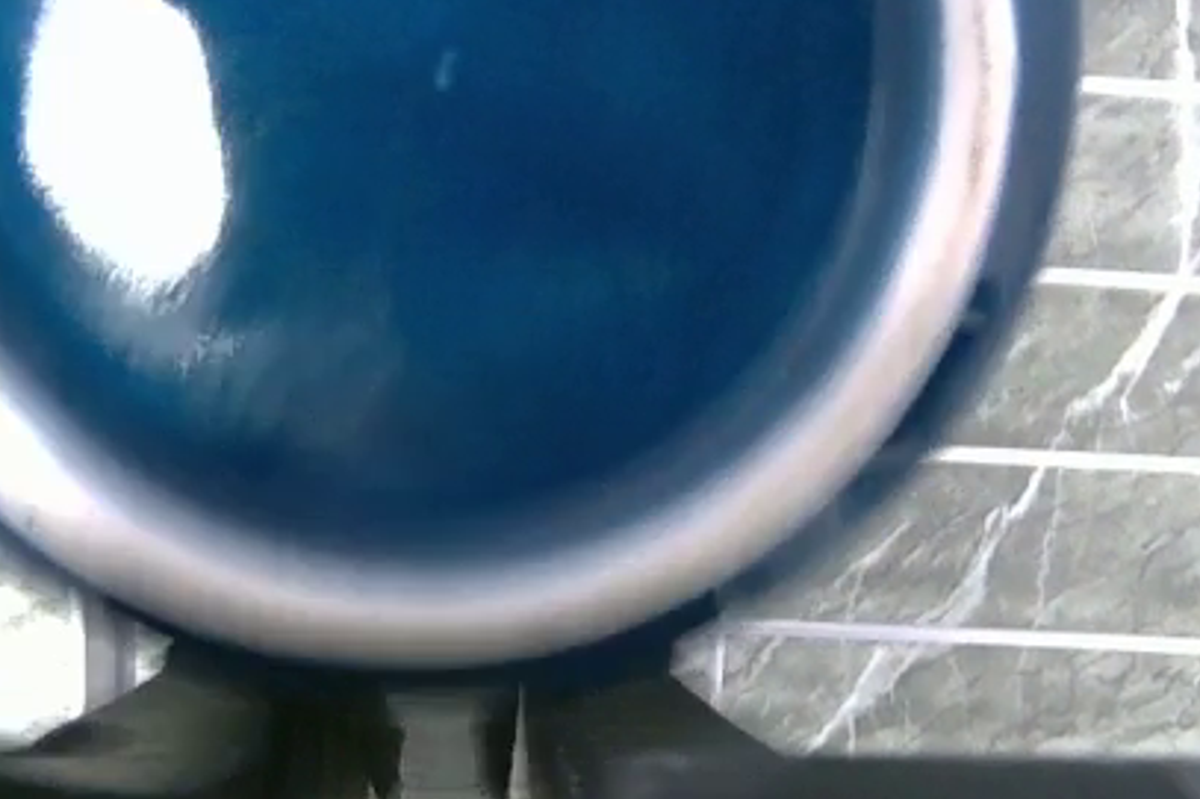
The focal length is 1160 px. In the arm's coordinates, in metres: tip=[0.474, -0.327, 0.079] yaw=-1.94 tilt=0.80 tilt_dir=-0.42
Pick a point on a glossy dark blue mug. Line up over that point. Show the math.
Glossy dark blue mug: at (417, 163)
Spot straight below the gripper: (454, 530)
Offset right in the picture: about -0.004 m
Offset up in the picture: about 0.040 m
Picture right, in the arm's axes = (cos(yaw), sin(yaw)) = (cos(-1.94), sin(-1.94)) = (-0.361, -0.933)
Picture up, in the arm's axes = (-sin(yaw), cos(yaw)) = (0.933, -0.361)
Move = offset right * picture right + offset up * picture up = -0.004 * (-0.361, -0.933) + 0.040 * (0.933, -0.361) = (0.039, -0.011) m
New position = tip + move = (0.474, -0.327) + (0.039, -0.011) = (0.513, -0.338) m
Distance to move = sqrt(0.039^2 + (-0.011)^2) = 0.041 m
Lined up already (within 0.02 m)? 0.041 >= 0.02, so no
